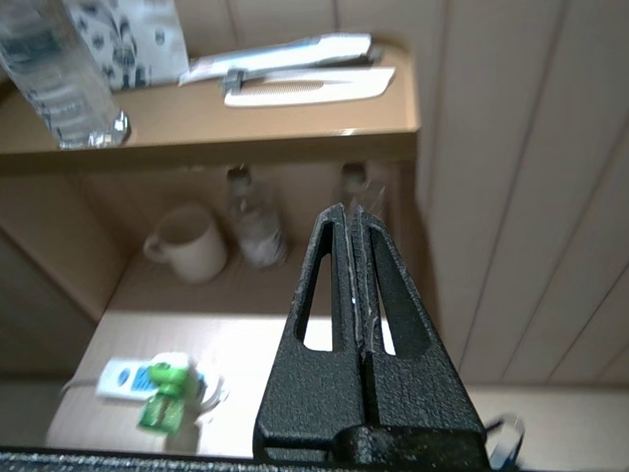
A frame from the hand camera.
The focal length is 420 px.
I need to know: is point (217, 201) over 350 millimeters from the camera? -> Yes
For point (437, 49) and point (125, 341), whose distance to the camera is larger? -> Point (125, 341)
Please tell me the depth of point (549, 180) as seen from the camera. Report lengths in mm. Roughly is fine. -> 577 millimeters
